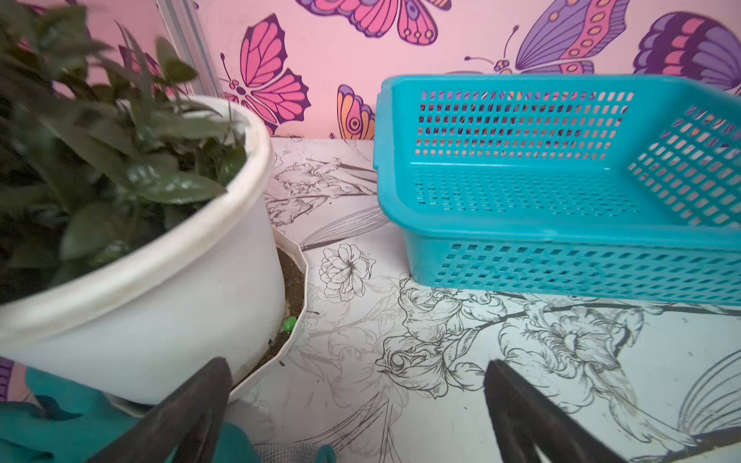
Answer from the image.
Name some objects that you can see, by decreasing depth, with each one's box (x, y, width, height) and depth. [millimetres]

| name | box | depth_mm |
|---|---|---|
| turquoise plastic basket | [374, 75, 367, 229] | 328 |
| white plant pot | [0, 105, 284, 299] | 105 |

